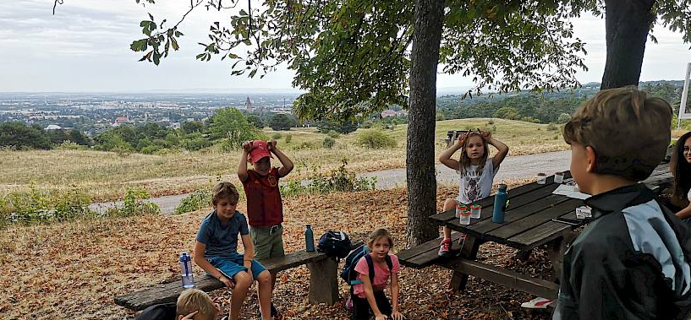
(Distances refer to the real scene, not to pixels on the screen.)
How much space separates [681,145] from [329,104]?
4.27 m

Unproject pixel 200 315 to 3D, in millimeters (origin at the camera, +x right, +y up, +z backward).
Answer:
(-907, -976, -3155)

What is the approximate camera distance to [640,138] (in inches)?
51.7

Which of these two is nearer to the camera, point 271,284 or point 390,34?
point 271,284

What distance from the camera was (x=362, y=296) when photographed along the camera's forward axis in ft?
14.4

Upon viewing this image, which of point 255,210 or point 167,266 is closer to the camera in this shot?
point 255,210

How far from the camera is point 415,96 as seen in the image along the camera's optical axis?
543cm

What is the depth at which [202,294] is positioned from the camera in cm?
320

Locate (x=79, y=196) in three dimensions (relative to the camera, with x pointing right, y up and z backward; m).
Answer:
(-6.20, -0.85, -11.68)

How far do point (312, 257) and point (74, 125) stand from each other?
65286mm

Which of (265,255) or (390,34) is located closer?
(265,255)

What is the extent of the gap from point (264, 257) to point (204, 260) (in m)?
0.77

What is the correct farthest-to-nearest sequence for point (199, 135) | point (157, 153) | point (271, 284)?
point (199, 135) > point (157, 153) > point (271, 284)

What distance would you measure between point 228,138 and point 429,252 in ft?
122

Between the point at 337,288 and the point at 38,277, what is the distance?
4.85 meters

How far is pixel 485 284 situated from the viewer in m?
5.04

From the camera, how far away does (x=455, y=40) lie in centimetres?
916

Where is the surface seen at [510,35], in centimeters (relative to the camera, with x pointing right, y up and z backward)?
(286, 216, -881)

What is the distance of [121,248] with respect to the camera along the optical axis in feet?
28.0

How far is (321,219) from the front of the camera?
9.71 metres

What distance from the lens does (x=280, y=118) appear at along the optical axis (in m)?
53.0

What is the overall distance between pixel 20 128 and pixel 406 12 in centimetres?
5173

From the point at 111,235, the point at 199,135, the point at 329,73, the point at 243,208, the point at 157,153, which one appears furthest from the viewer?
the point at 199,135
